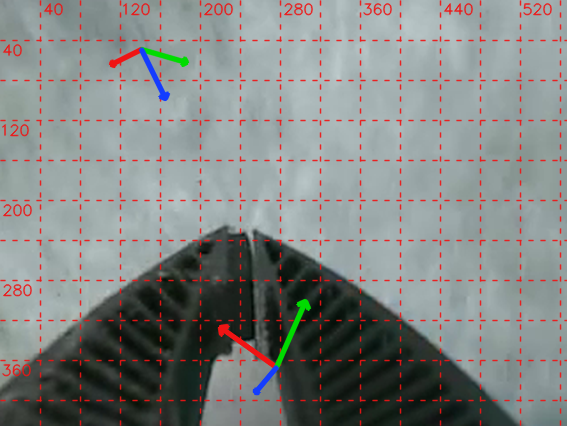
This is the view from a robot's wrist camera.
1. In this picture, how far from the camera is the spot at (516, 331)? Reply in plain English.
About 25.4 cm from the camera.
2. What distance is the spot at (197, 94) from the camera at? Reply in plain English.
Approximately 21.9 cm.
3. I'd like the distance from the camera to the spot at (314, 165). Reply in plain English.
Roughly 23.0 cm.
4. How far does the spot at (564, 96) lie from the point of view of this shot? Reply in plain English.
Roughly 23.2 cm from the viewpoint.
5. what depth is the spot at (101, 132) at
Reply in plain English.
It's about 21.9 cm away.
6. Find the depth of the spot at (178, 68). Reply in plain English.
It's about 21.6 cm away.
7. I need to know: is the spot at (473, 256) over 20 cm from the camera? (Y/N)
Y
